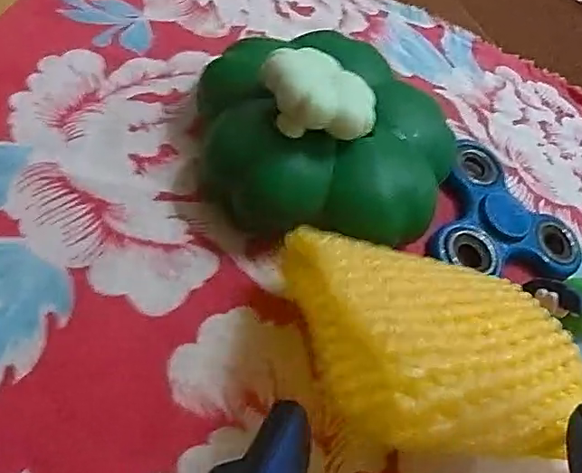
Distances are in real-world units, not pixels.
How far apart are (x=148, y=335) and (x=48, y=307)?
31mm

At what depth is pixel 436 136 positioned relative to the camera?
194 mm

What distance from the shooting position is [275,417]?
111 millimetres

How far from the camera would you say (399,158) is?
177 mm

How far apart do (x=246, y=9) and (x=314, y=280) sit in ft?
0.511

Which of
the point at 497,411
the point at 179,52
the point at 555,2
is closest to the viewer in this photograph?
the point at 497,411

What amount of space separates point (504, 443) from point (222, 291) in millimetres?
91

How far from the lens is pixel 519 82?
0.279m

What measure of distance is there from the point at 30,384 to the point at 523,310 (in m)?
0.138

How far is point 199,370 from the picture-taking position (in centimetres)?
15.1

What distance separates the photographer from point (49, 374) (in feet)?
0.453

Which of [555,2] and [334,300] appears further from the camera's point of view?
[555,2]

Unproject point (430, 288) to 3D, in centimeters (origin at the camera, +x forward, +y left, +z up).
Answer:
(14.3, -3.7, -1.4)

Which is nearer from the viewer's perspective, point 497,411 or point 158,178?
point 497,411

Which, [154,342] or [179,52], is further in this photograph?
[179,52]

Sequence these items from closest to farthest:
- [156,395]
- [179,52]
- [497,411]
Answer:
[497,411]
[156,395]
[179,52]

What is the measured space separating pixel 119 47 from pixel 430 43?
0.156 metres

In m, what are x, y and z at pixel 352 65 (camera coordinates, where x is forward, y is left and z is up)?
(0.194, -0.020, 0.062)

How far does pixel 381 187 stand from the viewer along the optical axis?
6.71 inches

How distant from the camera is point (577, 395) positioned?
12.7 centimetres

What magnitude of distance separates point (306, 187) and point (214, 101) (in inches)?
1.84

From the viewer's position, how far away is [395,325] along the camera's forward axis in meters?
0.128

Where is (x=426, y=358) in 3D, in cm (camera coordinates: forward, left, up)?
(12.2, -3.0, -2.8)
